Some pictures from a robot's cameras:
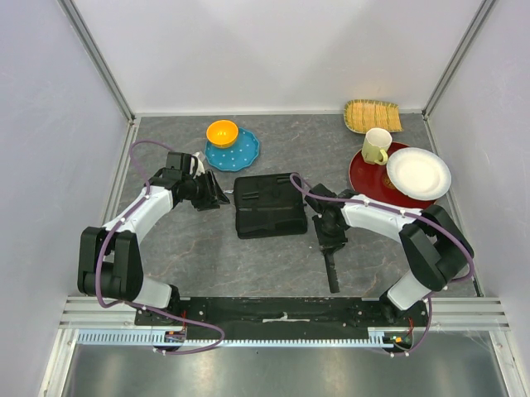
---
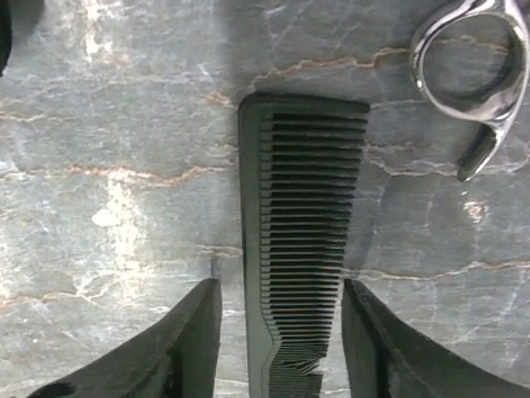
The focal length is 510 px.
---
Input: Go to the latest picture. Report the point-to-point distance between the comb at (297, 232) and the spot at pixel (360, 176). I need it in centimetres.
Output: 2.4
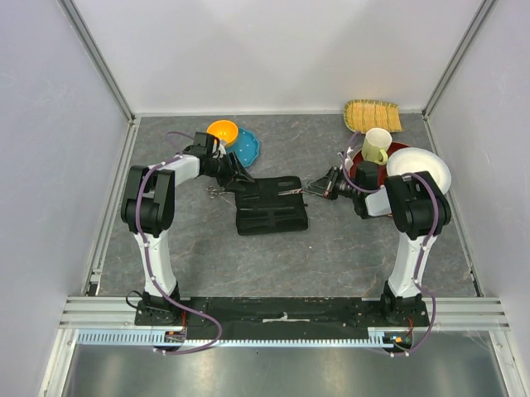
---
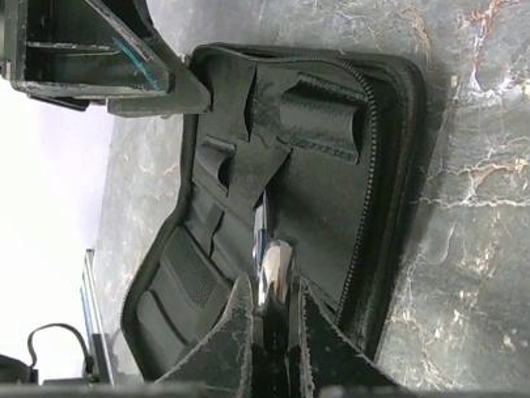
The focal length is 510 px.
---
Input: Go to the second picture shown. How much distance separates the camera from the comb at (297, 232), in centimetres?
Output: 13.7
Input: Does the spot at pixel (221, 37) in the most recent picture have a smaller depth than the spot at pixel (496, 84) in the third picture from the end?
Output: no
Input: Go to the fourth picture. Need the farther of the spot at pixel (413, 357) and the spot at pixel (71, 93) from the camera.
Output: spot at pixel (71, 93)
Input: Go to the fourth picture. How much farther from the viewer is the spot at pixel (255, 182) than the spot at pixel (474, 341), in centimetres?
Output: 12.1
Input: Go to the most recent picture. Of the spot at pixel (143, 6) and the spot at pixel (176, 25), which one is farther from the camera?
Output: spot at pixel (176, 25)
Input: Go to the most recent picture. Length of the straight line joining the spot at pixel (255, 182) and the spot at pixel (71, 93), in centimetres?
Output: 11.8
